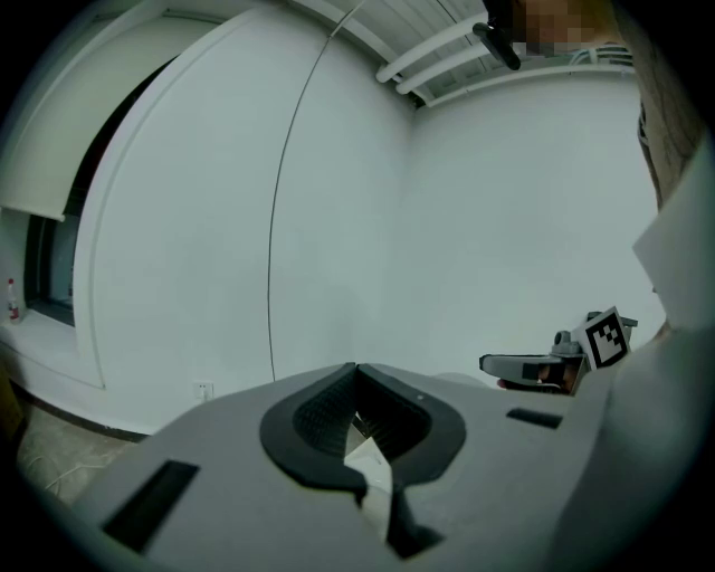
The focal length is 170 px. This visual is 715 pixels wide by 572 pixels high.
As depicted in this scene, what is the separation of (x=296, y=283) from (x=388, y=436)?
71.6 cm

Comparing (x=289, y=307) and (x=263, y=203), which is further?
(x=289, y=307)

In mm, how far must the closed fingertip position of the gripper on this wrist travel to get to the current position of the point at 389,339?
947

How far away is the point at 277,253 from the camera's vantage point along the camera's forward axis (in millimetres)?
659

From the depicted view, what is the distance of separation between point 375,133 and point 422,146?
0.413 meters

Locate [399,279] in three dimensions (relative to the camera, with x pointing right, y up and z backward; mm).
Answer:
(260, 29, -1026)

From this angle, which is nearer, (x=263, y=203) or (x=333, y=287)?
(x=263, y=203)

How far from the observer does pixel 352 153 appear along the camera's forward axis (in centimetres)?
81.7

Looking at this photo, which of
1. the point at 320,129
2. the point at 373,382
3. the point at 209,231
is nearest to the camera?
the point at 373,382

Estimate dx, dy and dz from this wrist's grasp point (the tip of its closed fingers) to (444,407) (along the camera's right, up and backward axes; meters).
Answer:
(0.028, 0.002, 0.053)

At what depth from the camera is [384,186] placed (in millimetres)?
994

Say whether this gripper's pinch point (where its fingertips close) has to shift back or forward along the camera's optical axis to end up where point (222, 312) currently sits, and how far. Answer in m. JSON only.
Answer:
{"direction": "forward", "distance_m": 0.435}

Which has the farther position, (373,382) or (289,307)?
(289,307)

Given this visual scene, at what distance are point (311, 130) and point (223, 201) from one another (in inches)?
21.91

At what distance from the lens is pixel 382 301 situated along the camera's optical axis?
3.556 ft

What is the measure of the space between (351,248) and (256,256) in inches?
18.52

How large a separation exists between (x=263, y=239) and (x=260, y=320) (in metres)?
0.332

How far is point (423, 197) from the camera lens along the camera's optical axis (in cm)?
98.6

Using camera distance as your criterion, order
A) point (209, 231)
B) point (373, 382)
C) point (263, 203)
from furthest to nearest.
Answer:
point (263, 203), point (209, 231), point (373, 382)

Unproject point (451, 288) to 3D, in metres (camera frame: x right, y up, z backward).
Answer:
(0.471, -0.021, -0.778)

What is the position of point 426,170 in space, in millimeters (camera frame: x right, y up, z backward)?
(480, 800, -1000)

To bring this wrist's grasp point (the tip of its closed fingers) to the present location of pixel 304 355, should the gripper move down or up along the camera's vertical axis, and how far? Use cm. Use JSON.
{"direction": "down", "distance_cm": 29.9}

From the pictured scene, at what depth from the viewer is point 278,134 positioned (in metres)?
0.569

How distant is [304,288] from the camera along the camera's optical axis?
2.461 ft

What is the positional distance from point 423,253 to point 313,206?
2.133 ft

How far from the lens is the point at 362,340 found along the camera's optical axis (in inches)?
39.69

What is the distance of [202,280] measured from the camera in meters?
0.490
